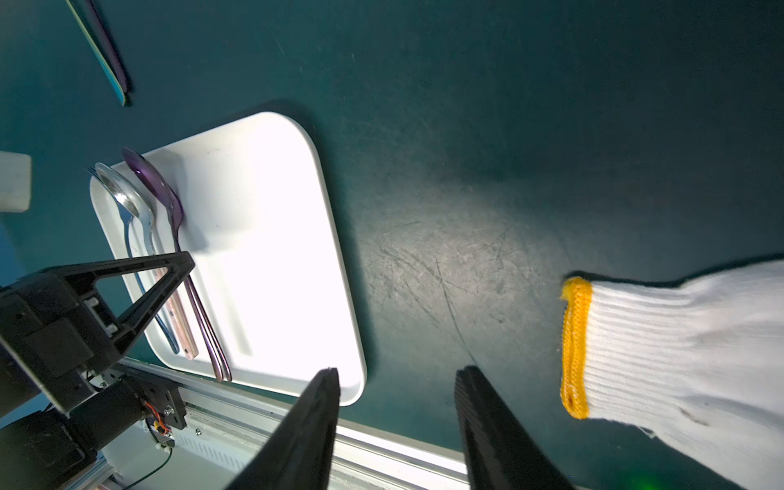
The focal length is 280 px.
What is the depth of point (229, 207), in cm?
23.5
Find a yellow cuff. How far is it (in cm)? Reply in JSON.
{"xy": [575, 291], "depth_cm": 14.5}
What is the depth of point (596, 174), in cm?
13.5
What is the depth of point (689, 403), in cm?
13.8
